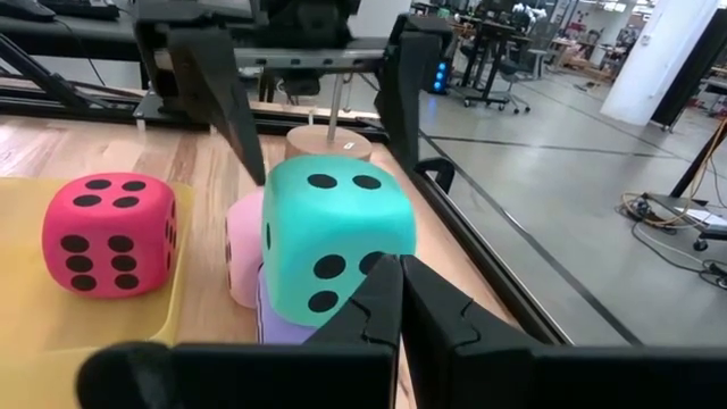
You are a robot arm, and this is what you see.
Of the pink die @ (241, 264) and the red die @ (110, 233), how many sit further right in the photo than the red die @ (110, 233): none or one? Answer: One.
If I tell a helper to swap the red die @ (110, 233) with the cyan die @ (329, 233), in which direction would they carry the red die @ (110, 233) across the image, right or left? Answer: Right.
If you index the photo as a matrix with rows counted from the top, does the cyan die @ (329, 233) sit in an earlier row than the purple die @ (284, 326)? Answer: Yes.
If this photo were printed and then turned round through a full circle, which side would the pink die @ (241, 264) be on, right or left? Answer: Left.
If the camera were focused on the red die @ (110, 233), would switching to the cyan die @ (329, 233) mean focusing farther away? Answer: No.
